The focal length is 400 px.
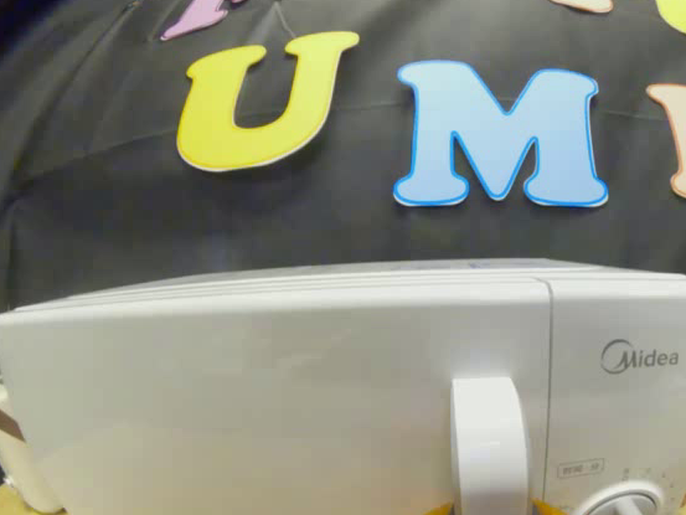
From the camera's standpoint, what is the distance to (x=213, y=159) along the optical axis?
27.05 inches

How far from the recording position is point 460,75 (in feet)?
2.149

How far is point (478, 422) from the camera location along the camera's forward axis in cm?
9.8

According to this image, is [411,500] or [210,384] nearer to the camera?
[411,500]

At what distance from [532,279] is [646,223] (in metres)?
0.637

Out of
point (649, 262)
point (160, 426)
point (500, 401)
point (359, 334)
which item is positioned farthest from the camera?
point (649, 262)

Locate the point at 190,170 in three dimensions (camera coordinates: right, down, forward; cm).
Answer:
(-29.6, -18.8, 69.1)

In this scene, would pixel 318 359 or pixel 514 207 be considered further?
pixel 514 207

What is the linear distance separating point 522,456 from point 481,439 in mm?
13

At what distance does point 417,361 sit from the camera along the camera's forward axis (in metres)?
0.119

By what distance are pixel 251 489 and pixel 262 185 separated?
1.989 ft

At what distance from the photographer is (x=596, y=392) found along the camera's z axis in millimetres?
104

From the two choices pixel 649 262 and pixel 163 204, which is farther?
pixel 163 204

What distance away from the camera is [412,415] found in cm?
11.9

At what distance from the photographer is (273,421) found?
13.2cm

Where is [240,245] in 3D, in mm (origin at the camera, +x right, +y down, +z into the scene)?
(-180, -29, 673)

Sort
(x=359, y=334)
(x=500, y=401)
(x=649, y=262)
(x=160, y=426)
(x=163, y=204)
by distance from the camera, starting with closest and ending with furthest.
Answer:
1. (x=500, y=401)
2. (x=359, y=334)
3. (x=160, y=426)
4. (x=649, y=262)
5. (x=163, y=204)

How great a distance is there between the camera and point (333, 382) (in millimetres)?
126

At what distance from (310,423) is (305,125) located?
644mm

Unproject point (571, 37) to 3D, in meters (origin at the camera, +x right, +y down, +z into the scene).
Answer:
(0.404, -0.566, 0.627)

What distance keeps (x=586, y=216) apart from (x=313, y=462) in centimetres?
64.5

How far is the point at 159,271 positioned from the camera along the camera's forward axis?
26.58 inches

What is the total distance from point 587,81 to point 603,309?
2.466 feet
